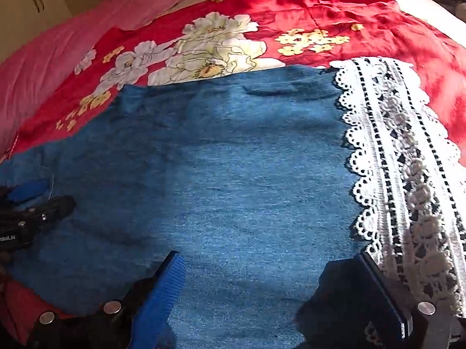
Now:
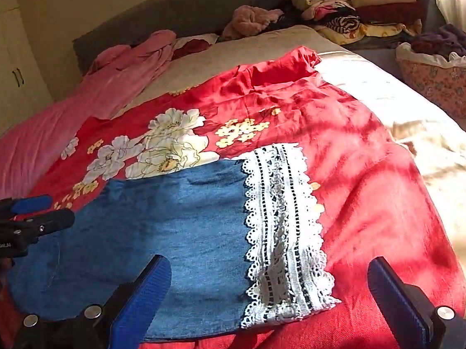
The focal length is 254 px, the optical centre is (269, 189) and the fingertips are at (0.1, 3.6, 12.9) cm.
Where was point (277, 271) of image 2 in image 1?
[429, 272]
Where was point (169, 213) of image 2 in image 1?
[209, 133]
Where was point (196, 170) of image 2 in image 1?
[255, 77]
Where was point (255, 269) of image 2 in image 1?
[374, 255]
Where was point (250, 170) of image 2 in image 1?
[347, 84]
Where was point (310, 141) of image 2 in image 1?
[416, 67]
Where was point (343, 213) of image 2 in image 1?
out of view
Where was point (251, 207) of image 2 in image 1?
[356, 140]
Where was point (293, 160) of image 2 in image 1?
[410, 84]
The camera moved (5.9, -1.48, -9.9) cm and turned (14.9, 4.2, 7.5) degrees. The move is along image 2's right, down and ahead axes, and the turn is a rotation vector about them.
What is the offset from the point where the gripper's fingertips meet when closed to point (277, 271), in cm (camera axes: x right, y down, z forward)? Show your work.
Match in image 1: (429, 272)
Lens distortion: too large to triangulate
Depth by eye ≈ 18.1 cm
Right of the camera ≈ 0.6 cm
Down from the camera ≈ 6.0 cm
From the fingertips = (right, down, depth) − fingertips = (0.6, 6.0, 18.1) − (0.1, 3.6, 12.9) = (0.5, 2.4, 5.2) cm
If I closed now, would that point be between the fingertips? no
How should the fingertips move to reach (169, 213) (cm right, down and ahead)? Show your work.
Match in image 1: (209, 133)
Lens distortion: too large to triangulate
Depth by eye ≈ 28.5 cm
Right of the camera ≈ -11.9 cm
Down from the camera ≈ 2.8 cm
From the fingertips = (right, down, depth) − fingertips = (-11.9, 2.8, 28.5) − (0.1, 3.6, 12.9) = (-12.0, -0.8, 15.6) cm
If I closed now, would that point be between the fingertips? no
